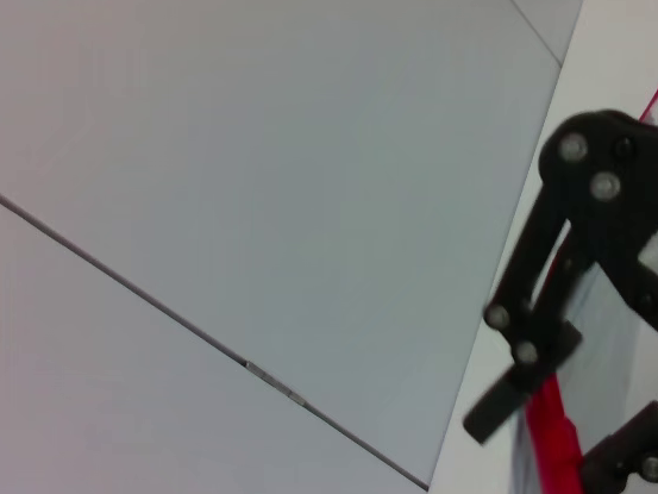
(1) Checking: how far is the point at x=378, y=389 from my camera right now? A rough figure will do.
Solution: 468 mm
(2) Checking: how far is the point at x=519, y=54 from my camera right now? A rough figure will do.
Solution: 637 mm
(3) Checking: how far is the point at x=85, y=219 from my camera right now? A rough figure will do.
Solution: 351 mm
(4) Checking: how far is the point at x=349, y=19 from my camera right now? A rough figure will do.
Solution: 494 mm
(5) Checking: how far is the point at x=389, y=292 from my camera right now? A rough figure will do.
Solution: 486 mm
(6) Checking: how far is the point at x=369, y=164 from my camera right now? A rough figure will do.
Solution: 489 mm
(7) How far is the point at x=389, y=292 to the point at x=519, y=54? A rough figure will do.
Solution: 279 mm
(8) Tell me the distance between the camera and the point at x=263, y=169. A rough figure will do.
Solution: 427 mm
